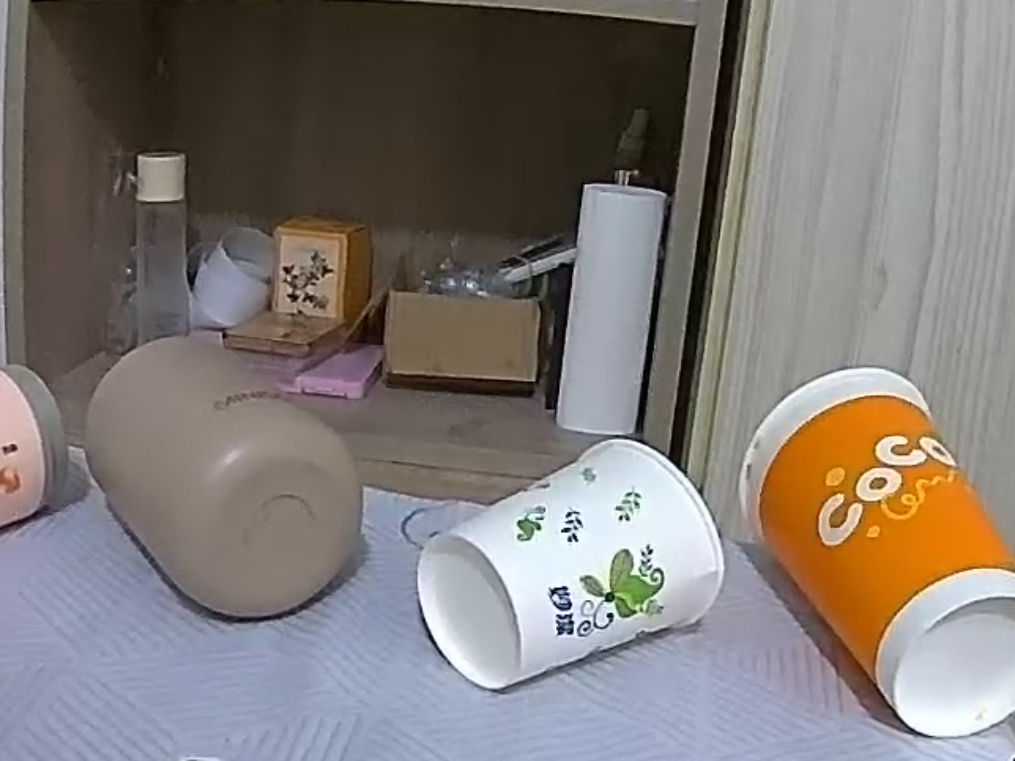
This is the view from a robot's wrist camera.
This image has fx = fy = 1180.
Q: Setting something down next to the beige tumbler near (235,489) but not between the orange paper cup and the beige tumbler, which side of the beige tumbler should it go, left or right?
A: Left
Q: Loading items starting from the right side of the image, is the beige tumbler loaded after or before the orange paper cup?
A: After
